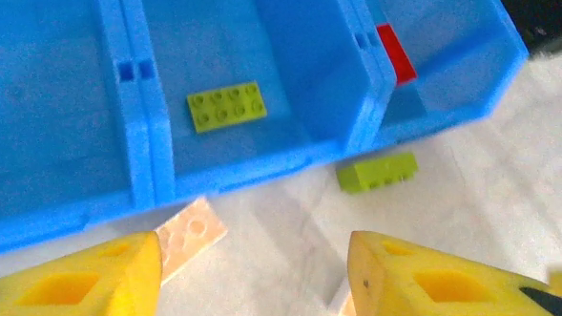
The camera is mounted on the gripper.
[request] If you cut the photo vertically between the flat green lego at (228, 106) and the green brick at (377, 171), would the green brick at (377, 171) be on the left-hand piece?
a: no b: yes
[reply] a: no
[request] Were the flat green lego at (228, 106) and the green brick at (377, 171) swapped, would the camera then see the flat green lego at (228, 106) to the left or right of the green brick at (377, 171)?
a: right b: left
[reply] a: right
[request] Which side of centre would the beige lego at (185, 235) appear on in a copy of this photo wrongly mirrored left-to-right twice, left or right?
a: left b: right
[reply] a: left
